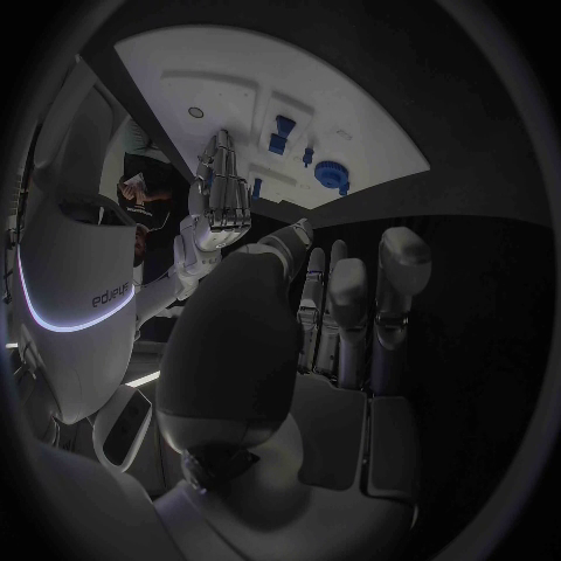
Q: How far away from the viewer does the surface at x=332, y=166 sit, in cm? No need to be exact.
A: 22
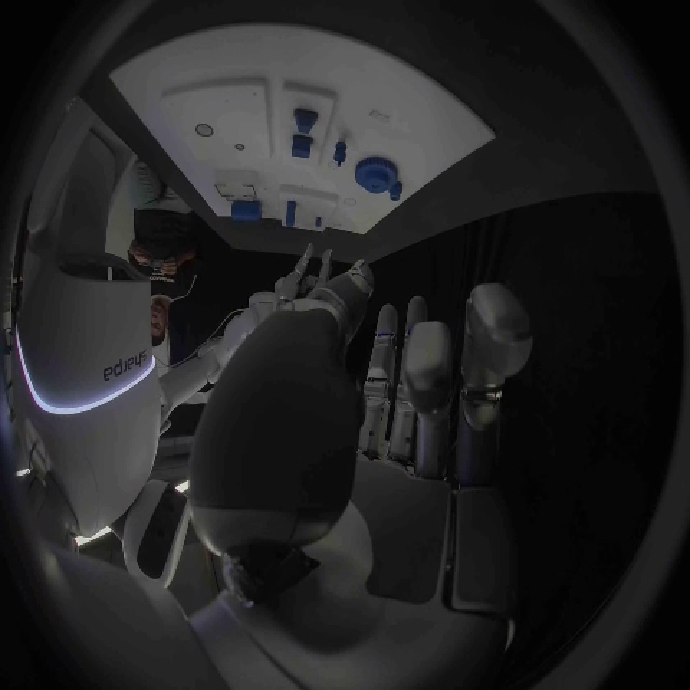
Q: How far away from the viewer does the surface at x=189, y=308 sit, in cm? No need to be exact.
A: 114
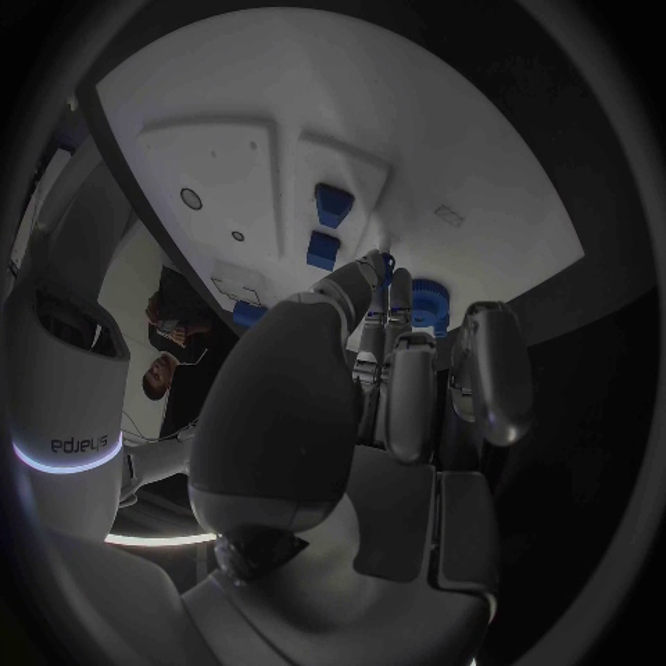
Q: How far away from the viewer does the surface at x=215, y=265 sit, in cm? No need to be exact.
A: 21
